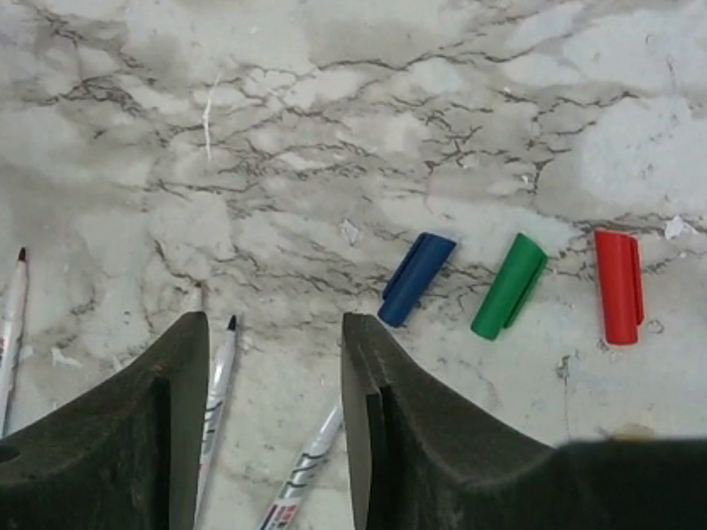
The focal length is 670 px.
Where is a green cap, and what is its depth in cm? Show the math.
Pixel: (526, 261)
Opposite edges: (485, 338), (535, 242)
Apparent span = sqrt((535 - 485)**2 + (338 - 242)**2) = 108 px
Physical span ~ 4.1 cm
Distance from the camera = focal length * physical span / apparent span = 670 * 4.1 / 108 = 25.4 cm
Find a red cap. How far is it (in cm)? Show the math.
Pixel: (616, 249)
Opposite edges: (616, 232), (626, 344)
Apparent span = sqrt((626 - 616)**2 + (344 - 232)**2) = 112 px
Physical span ~ 4.0 cm
Distance from the camera = focal length * physical span / apparent span = 670 * 4.0 / 112 = 23.9 cm
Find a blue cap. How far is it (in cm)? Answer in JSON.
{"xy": [432, 249], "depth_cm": 25.8}
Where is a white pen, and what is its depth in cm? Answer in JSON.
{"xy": [281, 512], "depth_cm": 28.2}
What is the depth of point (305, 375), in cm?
28.6
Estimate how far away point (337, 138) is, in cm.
27.9
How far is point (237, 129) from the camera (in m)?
0.293
